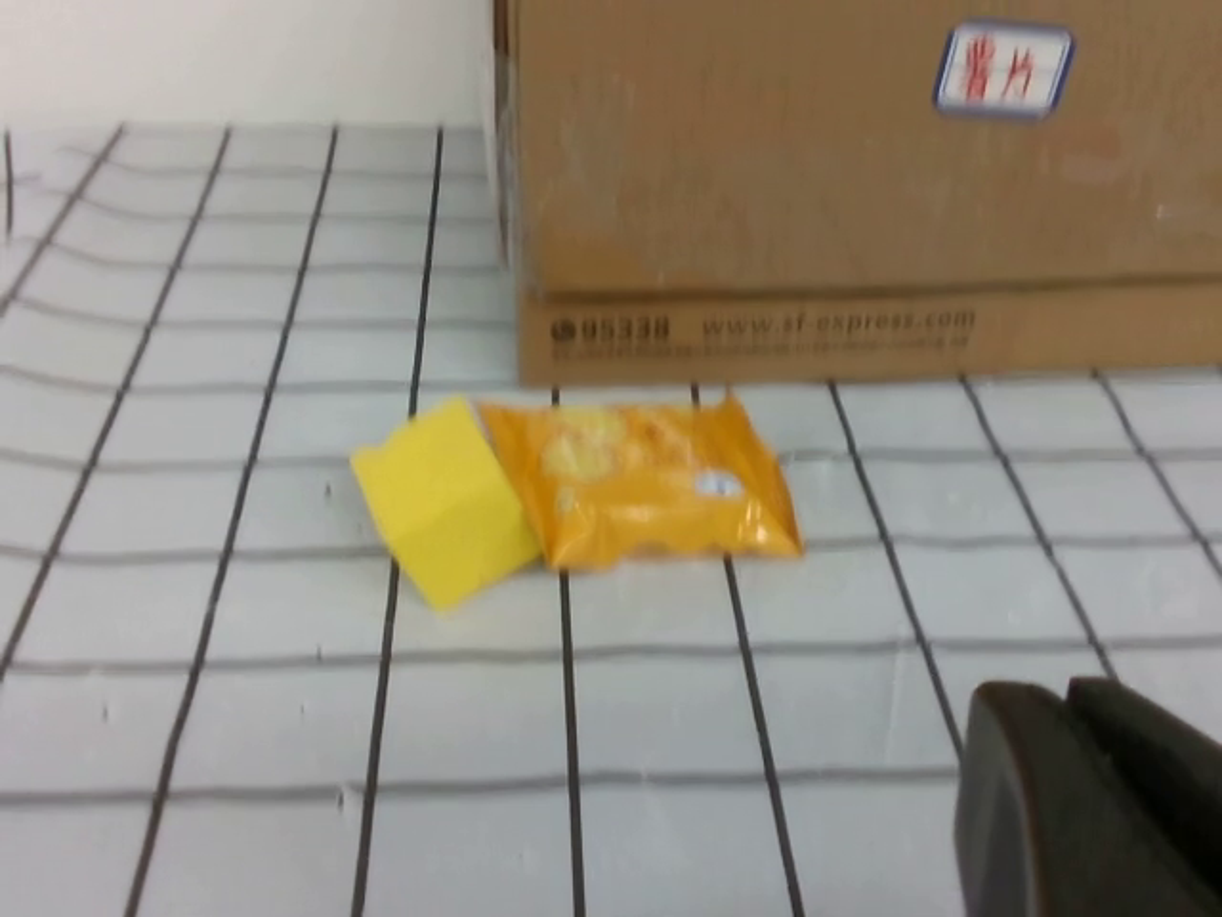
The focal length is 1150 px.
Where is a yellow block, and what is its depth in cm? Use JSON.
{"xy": [443, 503], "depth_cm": 30.6}
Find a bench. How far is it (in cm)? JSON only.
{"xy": [230, 728], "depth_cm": 29.3}
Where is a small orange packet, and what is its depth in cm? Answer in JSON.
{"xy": [642, 484], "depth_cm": 32.8}
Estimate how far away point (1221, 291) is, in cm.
40.3
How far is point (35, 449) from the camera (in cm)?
37.2
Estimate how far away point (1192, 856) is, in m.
0.083
